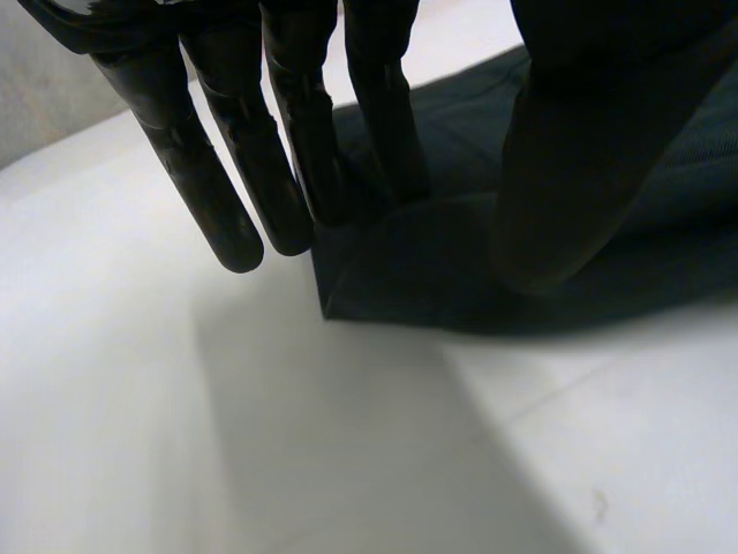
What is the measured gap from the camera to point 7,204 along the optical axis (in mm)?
391

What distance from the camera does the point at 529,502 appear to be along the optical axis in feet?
0.344

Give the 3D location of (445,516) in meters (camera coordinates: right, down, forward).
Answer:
(0.018, 0.056, 0.107)

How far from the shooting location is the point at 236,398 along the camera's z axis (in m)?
0.152

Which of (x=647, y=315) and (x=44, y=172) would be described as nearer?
(x=647, y=315)

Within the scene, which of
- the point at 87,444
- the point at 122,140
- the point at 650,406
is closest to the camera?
the point at 650,406

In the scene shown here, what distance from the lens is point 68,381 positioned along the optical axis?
0.184 m

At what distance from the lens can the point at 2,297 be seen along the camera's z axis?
0.849 feet

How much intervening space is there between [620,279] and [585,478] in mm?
63

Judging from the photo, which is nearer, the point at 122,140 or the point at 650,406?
the point at 650,406

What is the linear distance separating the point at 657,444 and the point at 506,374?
39 millimetres

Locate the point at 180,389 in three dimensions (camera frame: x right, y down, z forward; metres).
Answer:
(-0.068, 0.039, 0.162)

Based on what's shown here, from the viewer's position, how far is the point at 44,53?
1.536 ft

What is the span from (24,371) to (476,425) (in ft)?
0.645

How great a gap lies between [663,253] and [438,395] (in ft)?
0.269

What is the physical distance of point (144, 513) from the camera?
130 mm

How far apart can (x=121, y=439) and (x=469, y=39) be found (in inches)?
13.78

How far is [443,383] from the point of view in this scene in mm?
134

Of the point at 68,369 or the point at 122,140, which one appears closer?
the point at 68,369

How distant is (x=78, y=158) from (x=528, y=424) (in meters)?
0.476

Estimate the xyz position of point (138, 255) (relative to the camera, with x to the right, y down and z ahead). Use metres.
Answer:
(-0.126, -0.014, 0.246)

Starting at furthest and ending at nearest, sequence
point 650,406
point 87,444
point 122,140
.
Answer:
point 122,140, point 87,444, point 650,406

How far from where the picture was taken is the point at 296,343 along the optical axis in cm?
16.3
